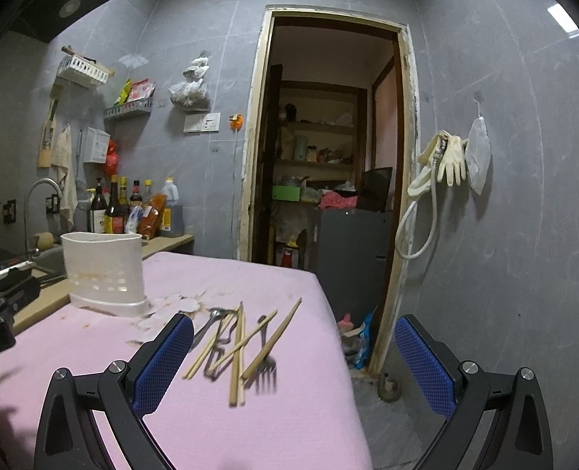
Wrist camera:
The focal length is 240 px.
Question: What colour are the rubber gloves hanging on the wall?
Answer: Pale cream or yellow

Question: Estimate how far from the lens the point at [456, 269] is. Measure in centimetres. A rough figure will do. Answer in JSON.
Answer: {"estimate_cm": 74}

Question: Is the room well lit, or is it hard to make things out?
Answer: Fairly well lit and clear

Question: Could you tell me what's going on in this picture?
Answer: A robot gripper is facing a table with various kitchen utensils laid out on it, in a room with bottles by a sink and an open doorway at the back.

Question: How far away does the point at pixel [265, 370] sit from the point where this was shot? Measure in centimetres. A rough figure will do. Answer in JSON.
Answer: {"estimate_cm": 24}

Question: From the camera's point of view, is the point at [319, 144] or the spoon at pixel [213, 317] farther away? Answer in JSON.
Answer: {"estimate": "point at [319, 144]"}

